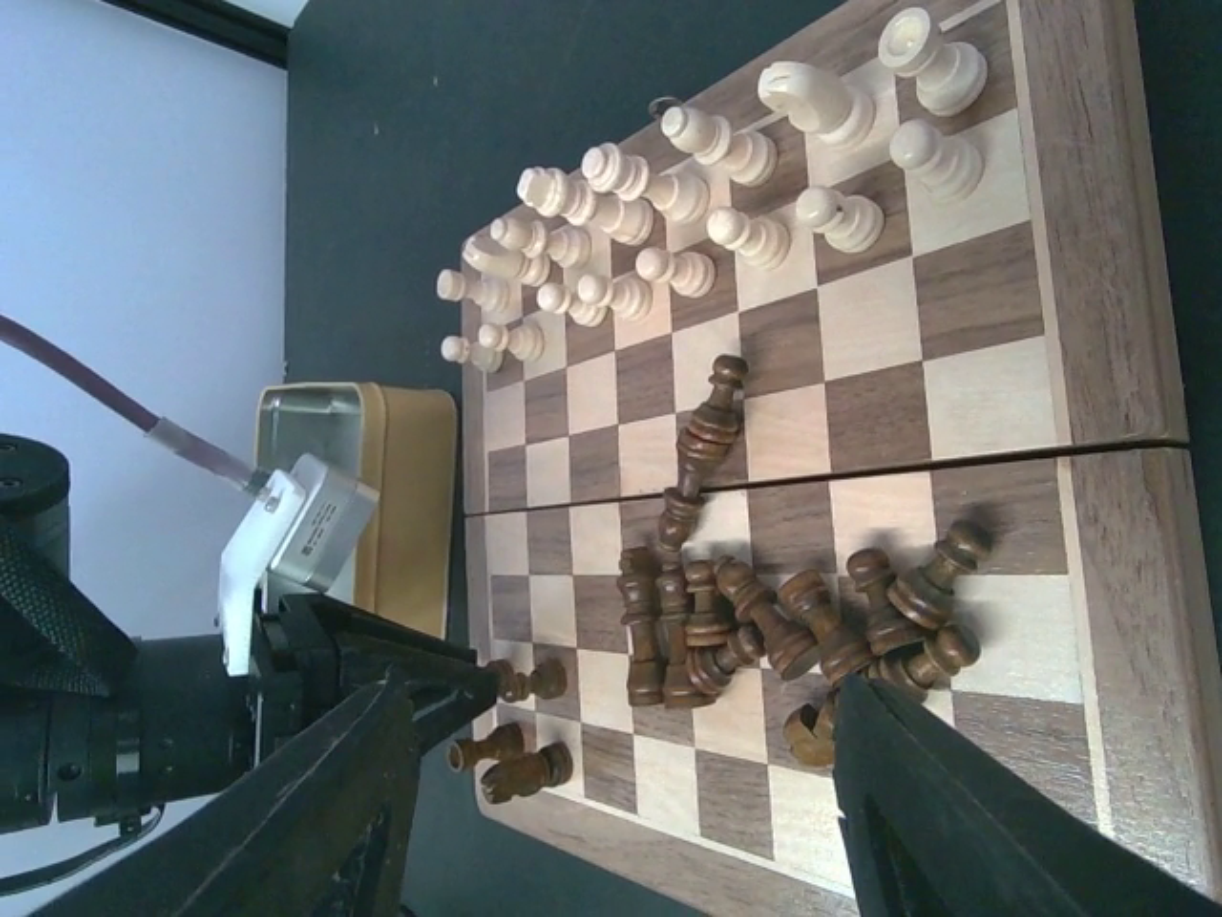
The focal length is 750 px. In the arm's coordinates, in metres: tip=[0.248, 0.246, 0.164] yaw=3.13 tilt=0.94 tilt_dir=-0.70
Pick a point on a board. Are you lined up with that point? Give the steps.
Board: at (999, 325)
Spot straight below the gripper: (1012, 625)
Error right in the picture: about 0.001 m
Error up in the picture: about 0.075 m
Picture right, in the arm's axes = (cos(yaw), sin(yaw)) = (cos(3.13), sin(3.13)) = (-1.000, 0.012)
Picture up, in the arm's axes = (-sin(yaw), cos(yaw)) = (-0.012, -1.000)
Move = error right * picture right + error up * picture up = 0.001 * (-1.000, 0.012) + 0.075 * (-0.012, -1.000) = (-0.002, -0.075) m
New position = tip + move = (0.248, 0.246) + (-0.002, -0.075) = (0.246, 0.171) m
Length of the move = sqrt((-0.002)^2 + (-0.075)^2) = 0.075 m
Lined up (within 0.02 m)? 0.075 >= 0.02, so no
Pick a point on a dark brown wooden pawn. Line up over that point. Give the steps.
Dark brown wooden pawn: at (923, 593)
Spot straight below the gripper: (1012, 625)
Error right in the picture: about -0.017 m
Error up in the picture: about 0.008 m
Picture right, in the arm's axes = (cos(yaw), sin(yaw)) = (cos(3.13), sin(3.13)) = (-1.000, 0.012)
Picture up, in the arm's axes = (-sin(yaw), cos(yaw)) = (-0.012, -1.000)
Move = error right * picture right + error up * picture up = -0.017 * (-1.000, 0.012) + 0.008 * (-0.012, -1.000) = (0.017, -0.008) m
New position = tip + move = (0.248, 0.246) + (0.017, -0.008) = (0.265, 0.238) m
Length of the move = sqrt(0.017^2 + (-0.008)^2) = 0.019 m
Lined up before the move (within 0.02 m)? 0.019 < 0.02, so yes
